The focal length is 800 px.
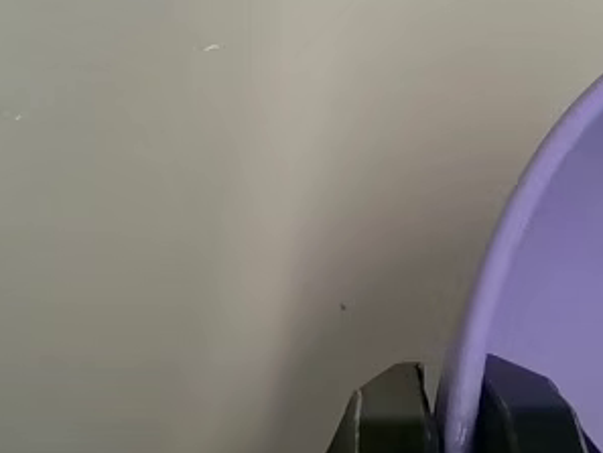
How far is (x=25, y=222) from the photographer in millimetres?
145

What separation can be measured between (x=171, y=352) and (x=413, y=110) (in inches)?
2.68

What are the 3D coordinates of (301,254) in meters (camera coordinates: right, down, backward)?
(0.000, 0.005, -0.146)

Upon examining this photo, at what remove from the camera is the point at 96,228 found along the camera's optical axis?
147mm

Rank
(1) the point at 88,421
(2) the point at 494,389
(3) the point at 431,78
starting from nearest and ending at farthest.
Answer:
(2) the point at 494,389, (1) the point at 88,421, (3) the point at 431,78

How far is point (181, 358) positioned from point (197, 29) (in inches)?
2.69

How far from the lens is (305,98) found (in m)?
0.163

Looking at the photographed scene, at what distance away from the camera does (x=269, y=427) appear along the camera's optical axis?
0.131m

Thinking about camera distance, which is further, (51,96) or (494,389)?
(51,96)

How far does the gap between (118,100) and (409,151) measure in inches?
2.18

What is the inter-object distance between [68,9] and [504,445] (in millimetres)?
130

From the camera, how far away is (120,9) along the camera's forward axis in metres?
0.167

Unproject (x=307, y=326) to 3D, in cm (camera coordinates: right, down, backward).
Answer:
(0.1, 1.7, -14.0)

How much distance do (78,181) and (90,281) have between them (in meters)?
0.019

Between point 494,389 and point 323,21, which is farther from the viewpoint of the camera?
point 323,21

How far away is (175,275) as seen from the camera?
0.144 meters

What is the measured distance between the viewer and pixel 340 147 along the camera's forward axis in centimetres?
15.8

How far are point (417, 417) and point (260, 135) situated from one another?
9.5 centimetres

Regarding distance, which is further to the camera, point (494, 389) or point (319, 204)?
point (319, 204)

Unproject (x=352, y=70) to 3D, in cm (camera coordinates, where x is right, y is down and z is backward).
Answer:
(1.1, -3.1, -16.7)

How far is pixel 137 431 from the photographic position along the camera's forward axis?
130 millimetres

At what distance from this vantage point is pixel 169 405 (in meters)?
0.132

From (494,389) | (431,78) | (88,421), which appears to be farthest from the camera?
(431,78)
